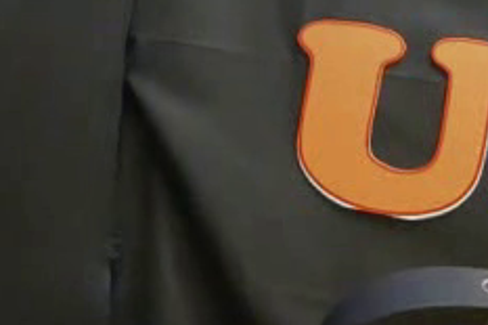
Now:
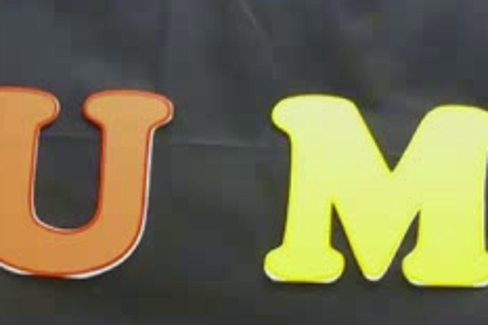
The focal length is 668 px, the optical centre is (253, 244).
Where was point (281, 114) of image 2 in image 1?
out of view
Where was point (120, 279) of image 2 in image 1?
[445, 226]
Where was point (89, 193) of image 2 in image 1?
[428, 137]
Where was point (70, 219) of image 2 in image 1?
[406, 159]
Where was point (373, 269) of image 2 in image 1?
out of view
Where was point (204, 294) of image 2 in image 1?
out of view
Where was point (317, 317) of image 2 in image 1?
out of view
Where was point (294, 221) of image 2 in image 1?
out of view
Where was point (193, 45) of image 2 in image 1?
out of view
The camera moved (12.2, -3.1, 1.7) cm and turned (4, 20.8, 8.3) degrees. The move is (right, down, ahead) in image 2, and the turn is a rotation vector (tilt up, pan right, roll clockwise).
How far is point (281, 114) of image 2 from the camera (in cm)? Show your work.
In image 1: out of view, so can't triangulate
Estimated depth ≈ 90.8 cm
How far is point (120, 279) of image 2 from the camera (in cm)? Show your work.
In image 1: (445, 226)
Lens distortion: too large to triangulate
Estimated depth ≈ 90.9 cm
